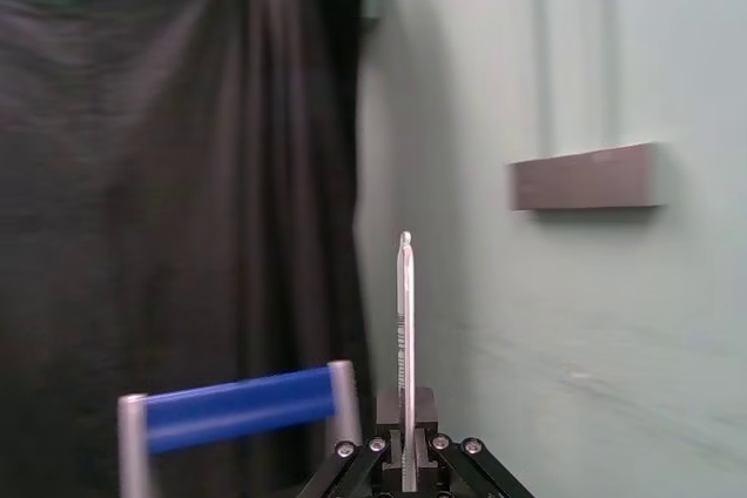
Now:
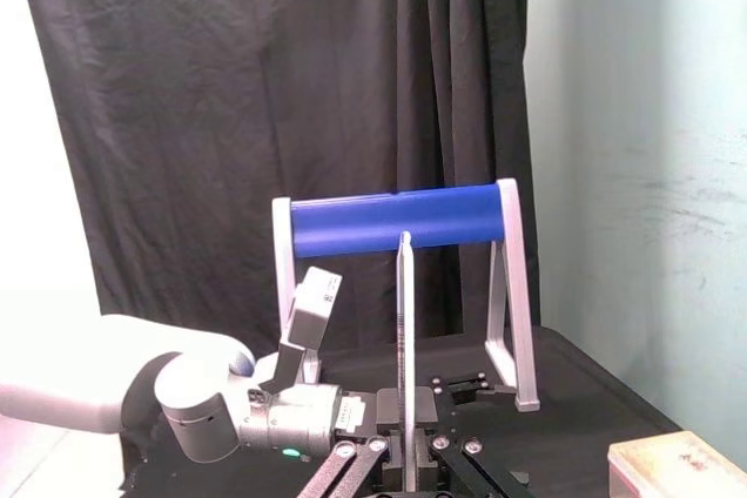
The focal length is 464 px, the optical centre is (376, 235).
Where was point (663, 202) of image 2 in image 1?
[469, 341]
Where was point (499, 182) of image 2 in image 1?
[330, 365]
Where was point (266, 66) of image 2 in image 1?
[112, 203]
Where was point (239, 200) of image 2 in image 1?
[73, 336]
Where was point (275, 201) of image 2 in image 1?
[127, 400]
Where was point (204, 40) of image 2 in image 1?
[43, 173]
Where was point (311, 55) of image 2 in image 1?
[162, 196]
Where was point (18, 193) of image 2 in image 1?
out of view
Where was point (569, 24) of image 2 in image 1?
[393, 182]
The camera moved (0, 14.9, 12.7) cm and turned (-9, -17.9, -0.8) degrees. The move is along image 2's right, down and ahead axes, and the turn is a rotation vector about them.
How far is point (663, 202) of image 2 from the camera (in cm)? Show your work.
Same point in image 1: (469, 341)
Lens distortion: small
Corrected for the turn = (469, 341) rotated by (9, 17.9, 0.8) degrees = (630, 276)
Shift in y = 276 - 202 = 74 px
Pixels from centre = 276 - 235 = 41 px
Depth = (focal length * move down - pixels from centre * move ahead) / shift = (464 * 14.9 - 41 * 12.7) / 74 = (6913.6 - 520.7) / 74 = 6392.9 / 74 = 86.4 cm
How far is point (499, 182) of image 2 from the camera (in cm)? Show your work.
Same point in image 1: (330, 365)
Lens distortion: small
Corrected for the turn = (330, 365) rotated by (9, 17.9, 0.8) degrees = (475, 291)
Shift in y = 291 - 182 = 109 px
Pixels from centre = 291 - 235 = 56 px
Depth = (focal length * move down - pixels from centre * move ahead) / shift = (464 * 14.9 - 56 * 12.7) / 109 = (6913.6 - 711.2) / 109 = 6202.4 / 109 = 56.9 cm
